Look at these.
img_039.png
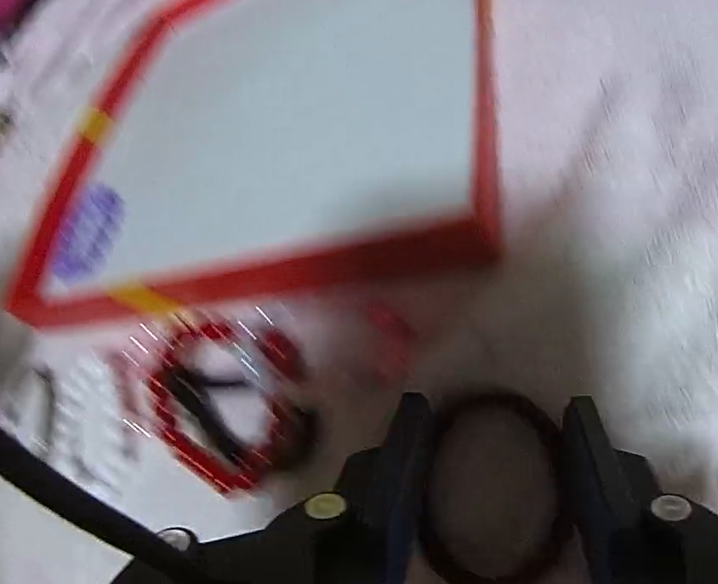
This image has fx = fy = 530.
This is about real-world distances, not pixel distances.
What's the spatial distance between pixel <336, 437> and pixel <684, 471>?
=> 0.099 m.
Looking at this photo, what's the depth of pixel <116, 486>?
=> 0.193 m.
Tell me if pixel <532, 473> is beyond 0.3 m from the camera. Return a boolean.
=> False
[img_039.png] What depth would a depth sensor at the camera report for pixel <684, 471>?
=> 0.105 m.
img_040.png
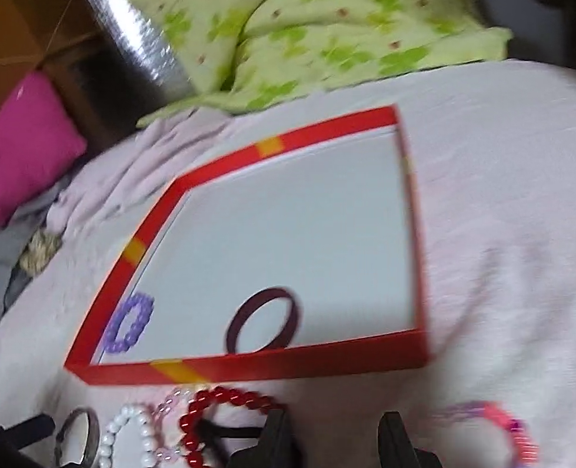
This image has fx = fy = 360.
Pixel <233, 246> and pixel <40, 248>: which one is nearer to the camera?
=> Pixel <233, 246>.
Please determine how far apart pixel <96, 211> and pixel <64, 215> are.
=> 0.119 m.
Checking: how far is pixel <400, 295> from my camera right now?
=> 0.187 m.
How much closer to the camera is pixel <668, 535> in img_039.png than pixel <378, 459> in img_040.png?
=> 0.062 m.
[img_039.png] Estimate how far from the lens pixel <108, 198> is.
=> 0.284 m.
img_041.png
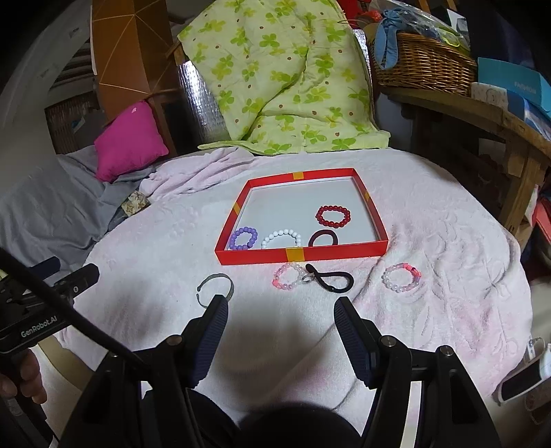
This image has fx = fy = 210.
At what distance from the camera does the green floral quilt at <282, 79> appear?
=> 0.759 m.
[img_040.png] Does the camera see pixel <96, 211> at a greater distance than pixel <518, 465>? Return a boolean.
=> True
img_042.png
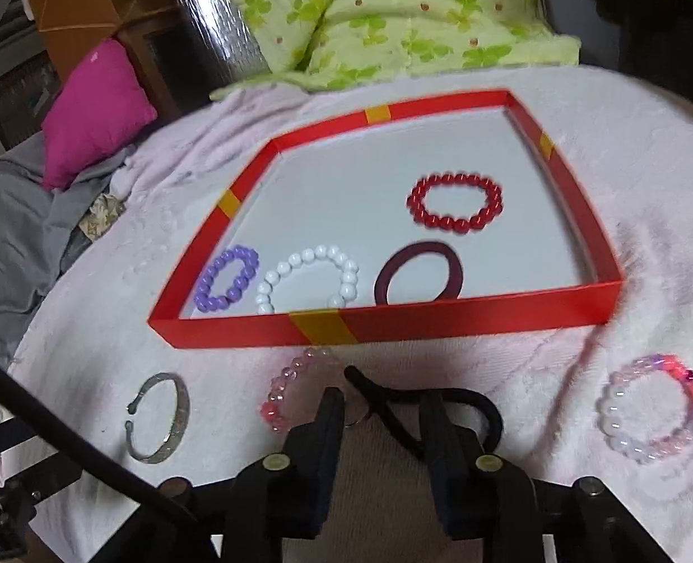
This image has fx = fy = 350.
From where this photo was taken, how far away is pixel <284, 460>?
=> 0.075 m.
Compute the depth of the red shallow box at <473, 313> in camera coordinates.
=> 0.136 m.
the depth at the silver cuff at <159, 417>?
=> 0.185 m.
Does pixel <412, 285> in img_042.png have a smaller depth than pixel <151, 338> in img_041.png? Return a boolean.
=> True
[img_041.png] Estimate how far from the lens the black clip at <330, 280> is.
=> 0.280 m.
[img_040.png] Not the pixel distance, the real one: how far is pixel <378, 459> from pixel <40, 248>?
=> 0.829 m.
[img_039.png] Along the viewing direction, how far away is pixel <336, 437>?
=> 0.154 m.
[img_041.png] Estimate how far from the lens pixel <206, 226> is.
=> 0.455 m.
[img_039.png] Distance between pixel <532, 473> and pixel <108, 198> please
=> 0.273 m.
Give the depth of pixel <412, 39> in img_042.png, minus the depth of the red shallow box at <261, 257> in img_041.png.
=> 0.283 m.
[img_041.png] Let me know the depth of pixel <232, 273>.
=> 0.325 m.
